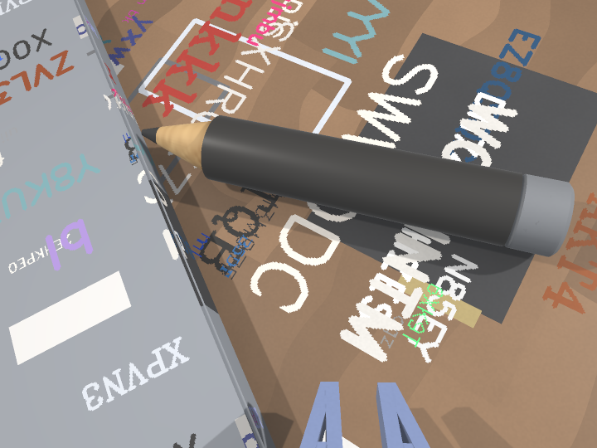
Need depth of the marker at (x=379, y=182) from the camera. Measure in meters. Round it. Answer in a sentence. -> Along the camera's viewing axis, the marker at (x=379, y=182) is 0.13 m out.
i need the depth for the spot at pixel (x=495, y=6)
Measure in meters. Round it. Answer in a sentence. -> The distance between the lens and the spot at pixel (x=495, y=6) is 0.16 m.
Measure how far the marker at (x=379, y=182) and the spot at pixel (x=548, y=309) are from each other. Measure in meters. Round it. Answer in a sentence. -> From the marker at (x=379, y=182) to the spot at pixel (x=548, y=309) it is 0.05 m.
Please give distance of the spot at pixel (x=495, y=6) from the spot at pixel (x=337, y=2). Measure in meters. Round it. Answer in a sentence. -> distance from the spot at pixel (x=495, y=6) to the spot at pixel (x=337, y=2) is roughly 0.05 m
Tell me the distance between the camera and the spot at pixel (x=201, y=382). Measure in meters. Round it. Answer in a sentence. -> Looking through the camera, the spot at pixel (x=201, y=382) is about 0.12 m away.
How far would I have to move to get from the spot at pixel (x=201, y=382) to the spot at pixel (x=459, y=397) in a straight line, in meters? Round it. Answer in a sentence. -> The segment joining the spot at pixel (x=201, y=382) and the spot at pixel (x=459, y=397) has a length of 0.06 m.
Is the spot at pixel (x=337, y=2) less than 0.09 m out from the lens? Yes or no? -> No
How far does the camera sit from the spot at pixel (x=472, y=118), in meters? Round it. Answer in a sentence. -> The spot at pixel (x=472, y=118) appears at a camera distance of 0.15 m.
